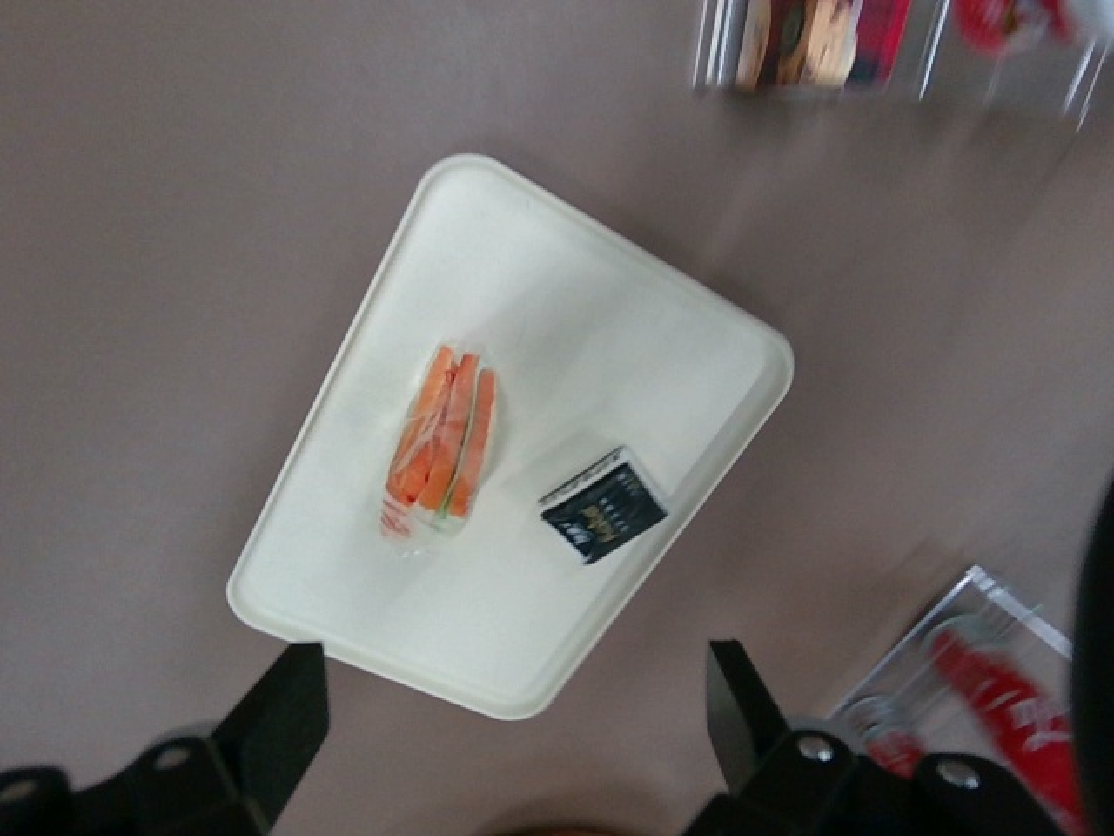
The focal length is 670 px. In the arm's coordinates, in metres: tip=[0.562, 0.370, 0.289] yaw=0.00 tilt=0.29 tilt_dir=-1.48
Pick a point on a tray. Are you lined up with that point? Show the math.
Tray: at (575, 314)
Spot straight below the gripper: (535, 314)
Offset right in the image ~ 0.025 m
Offset up in the image ~ -0.001 m
Image right, in the arm's axes = (cos(yaw), sin(yaw)) = (cos(0.00), sin(0.00)) = (1.000, 0.000)
Image up, in the arm's axes = (-sin(yaw), cos(yaw)) = (0.000, 1.000)
Move = offset right * image right + offset up * image up = 0.025 * (1.000, 0.000) + (-0.001) * (0.000, 1.000) = (0.025, -0.001) m
Target = tip + move = (0.562, 0.370) + (0.025, -0.001) = (0.587, 0.369) m
Distance to move = sqrt(0.025**2 + (-0.001)**2) = 0.025 m
Lined up (within 0.02 m)? 0.025 >= 0.02, so no
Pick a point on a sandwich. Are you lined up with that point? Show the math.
Sandwich: at (442, 443)
Spot straight below the gripper: (535, 314)
Offset right in the image ~ -0.053 m
Offset up in the image ~ -0.052 m
Image right, in the arm's axes = (cos(yaw), sin(yaw)) = (cos(0.00), sin(0.00)) = (1.000, 0.000)
Image up, in the arm's axes = (-sin(yaw), cos(yaw)) = (0.000, 1.000)
Move = offset right * image right + offset up * image up = -0.053 * (1.000, 0.000) + (-0.052) * (0.000, 1.000) = (-0.053, -0.052) m
Target = tip + move = (0.562, 0.370) + (-0.053, -0.052) = (0.509, 0.318) m
Distance to move = sqrt((-0.053)**2 + (-0.052)**2) = 0.074 m
Lined up (within 0.02 m)? 0.074 >= 0.02, so no
